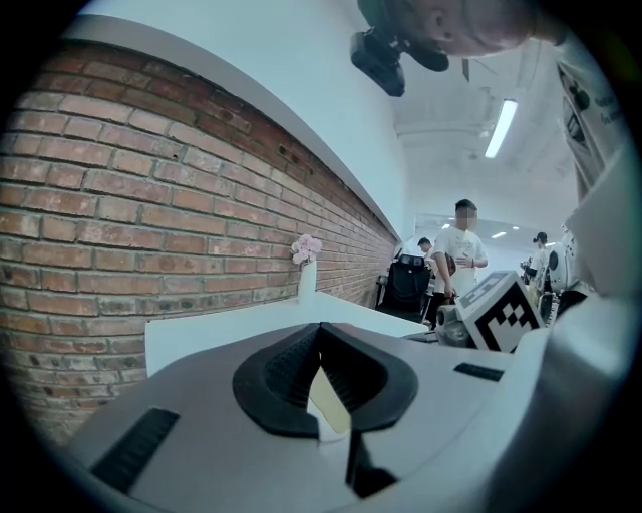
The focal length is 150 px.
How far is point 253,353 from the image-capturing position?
0.219 feet

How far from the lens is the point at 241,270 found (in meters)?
0.473

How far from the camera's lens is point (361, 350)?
6.9cm

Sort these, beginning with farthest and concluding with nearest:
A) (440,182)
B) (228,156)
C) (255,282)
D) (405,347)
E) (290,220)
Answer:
(440,182), (290,220), (255,282), (228,156), (405,347)

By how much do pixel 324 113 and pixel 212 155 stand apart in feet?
1.475

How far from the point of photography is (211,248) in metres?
0.384

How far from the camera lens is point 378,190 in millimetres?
1130

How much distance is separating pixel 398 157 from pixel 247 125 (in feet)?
7.399

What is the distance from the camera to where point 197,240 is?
13.72 inches

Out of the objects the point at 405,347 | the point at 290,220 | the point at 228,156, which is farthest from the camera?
the point at 290,220

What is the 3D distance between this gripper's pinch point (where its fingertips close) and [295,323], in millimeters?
418

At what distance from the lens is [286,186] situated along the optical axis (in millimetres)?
574

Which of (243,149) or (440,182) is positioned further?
(440,182)

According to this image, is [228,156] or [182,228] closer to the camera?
[182,228]

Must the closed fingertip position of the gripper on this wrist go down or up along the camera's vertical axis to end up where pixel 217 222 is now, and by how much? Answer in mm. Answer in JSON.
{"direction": "up", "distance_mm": 140}

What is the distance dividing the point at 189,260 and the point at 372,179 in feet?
3.688

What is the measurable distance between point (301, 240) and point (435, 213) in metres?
3.587

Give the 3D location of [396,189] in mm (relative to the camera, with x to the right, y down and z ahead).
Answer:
(1016, -834, 1799)

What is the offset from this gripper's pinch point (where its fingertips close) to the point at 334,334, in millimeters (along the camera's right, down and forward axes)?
(1, -2, -22)

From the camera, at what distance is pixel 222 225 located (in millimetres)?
401

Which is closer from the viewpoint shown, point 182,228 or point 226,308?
point 182,228

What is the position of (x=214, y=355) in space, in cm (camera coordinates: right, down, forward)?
(-5.5, 5.4, 6.0)

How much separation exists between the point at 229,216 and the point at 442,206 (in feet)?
12.913

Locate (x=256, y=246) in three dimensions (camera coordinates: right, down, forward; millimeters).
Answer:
(-225, -19, 510)

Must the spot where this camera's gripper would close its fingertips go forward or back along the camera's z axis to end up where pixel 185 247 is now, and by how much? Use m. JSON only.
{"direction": "forward", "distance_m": 0.214}

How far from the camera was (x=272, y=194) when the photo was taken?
52.9cm

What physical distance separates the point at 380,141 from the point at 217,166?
133.4cm
